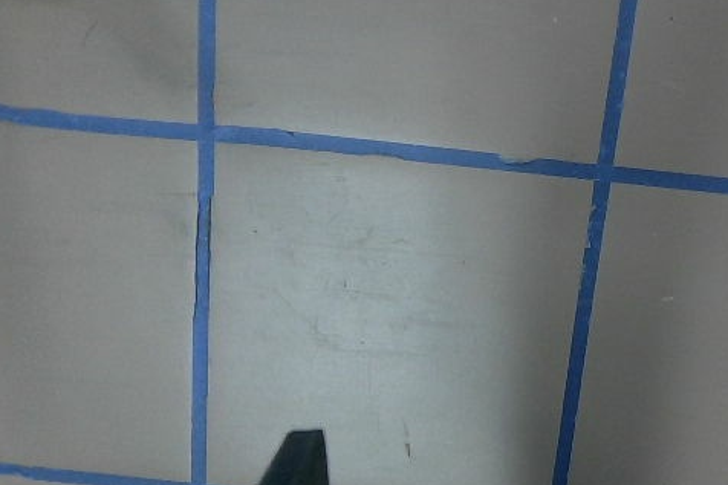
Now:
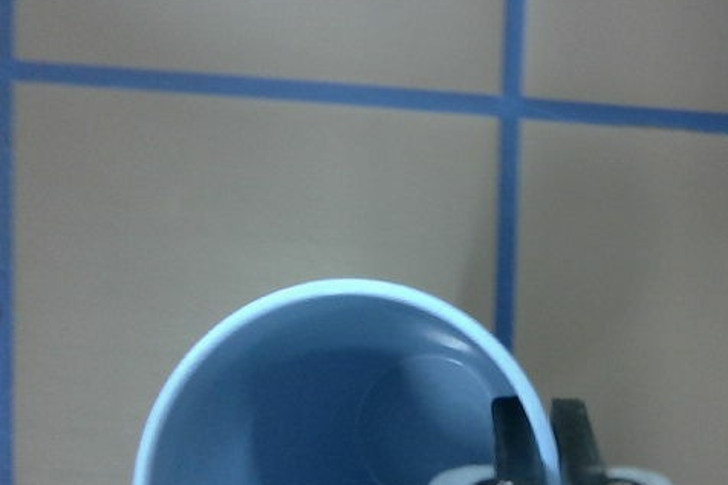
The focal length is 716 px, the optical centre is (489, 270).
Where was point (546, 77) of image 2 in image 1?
out of view
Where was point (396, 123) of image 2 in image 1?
out of view
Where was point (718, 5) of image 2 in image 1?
out of view
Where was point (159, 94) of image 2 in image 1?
out of view
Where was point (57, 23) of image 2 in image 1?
out of view
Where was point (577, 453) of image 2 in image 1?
on the gripper
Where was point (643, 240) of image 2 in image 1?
out of view
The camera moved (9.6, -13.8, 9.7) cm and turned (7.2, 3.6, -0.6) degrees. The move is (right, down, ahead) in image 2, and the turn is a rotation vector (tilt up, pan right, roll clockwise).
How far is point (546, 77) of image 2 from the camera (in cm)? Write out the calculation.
In image 1: out of view, so can't triangulate
Estimated depth: about 32.7 cm
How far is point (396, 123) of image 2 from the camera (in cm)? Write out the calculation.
In image 1: out of view, so can't triangulate
Estimated depth: about 32.5 cm
